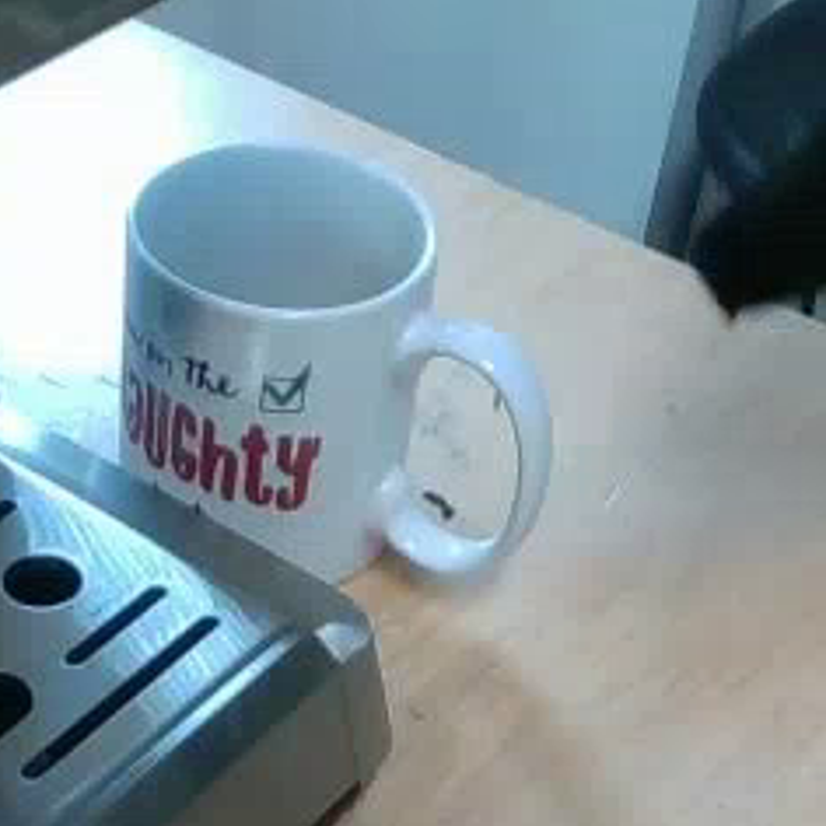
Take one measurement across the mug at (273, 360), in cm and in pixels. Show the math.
Actual span ~ 10.6 cm
Edge pixels: (125, 353), (538, 375)
Span in pixels = sqrt((538 - 125)**2 + (375 - 353)**2) = 414 px
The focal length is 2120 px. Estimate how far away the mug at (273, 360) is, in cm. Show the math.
Depth = focal length * actual span / span in pixels = 2120 * 10.6 / 414 = 54.3 cm
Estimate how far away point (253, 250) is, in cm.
58.4
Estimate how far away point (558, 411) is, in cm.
65.1
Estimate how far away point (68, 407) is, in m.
0.636
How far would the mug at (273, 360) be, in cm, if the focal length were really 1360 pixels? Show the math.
Depth = focal length * actual span / span in pixels = 1360 * 10.6 / 414 = 34.8 cm
